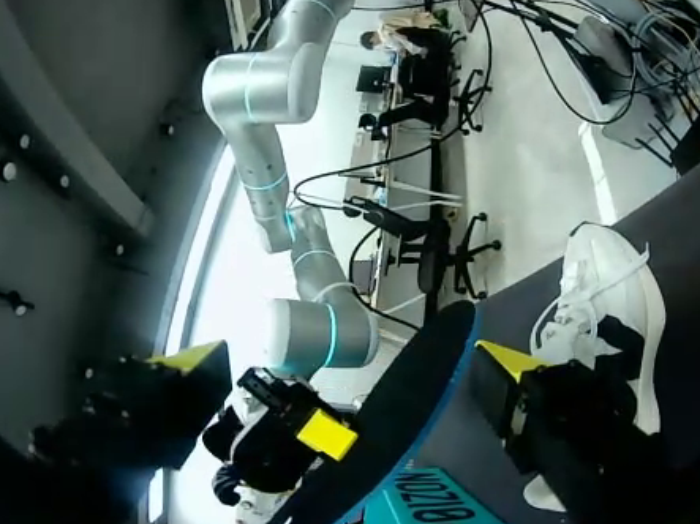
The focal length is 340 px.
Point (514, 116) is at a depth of 2014 mm.
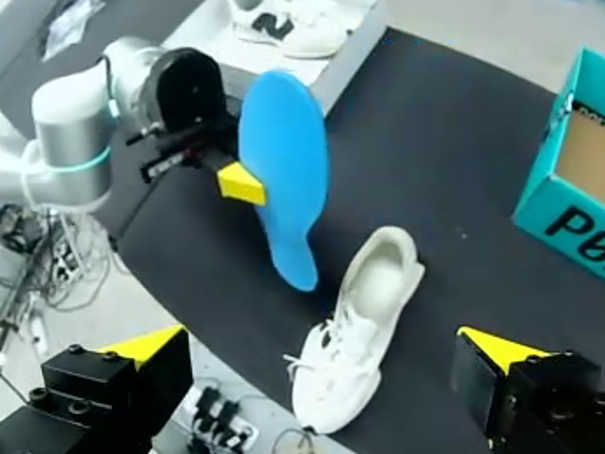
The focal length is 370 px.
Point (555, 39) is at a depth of 1486 mm.
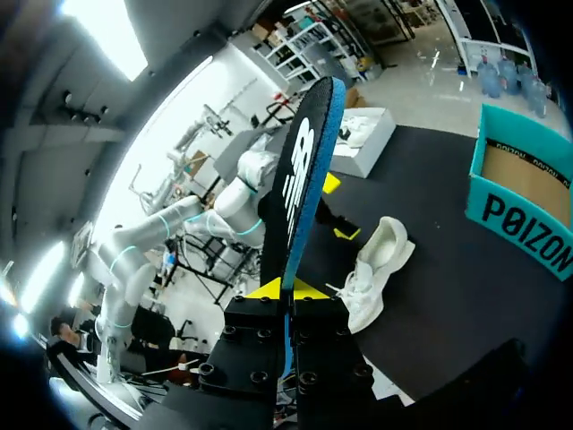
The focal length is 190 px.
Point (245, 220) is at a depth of 444 mm.
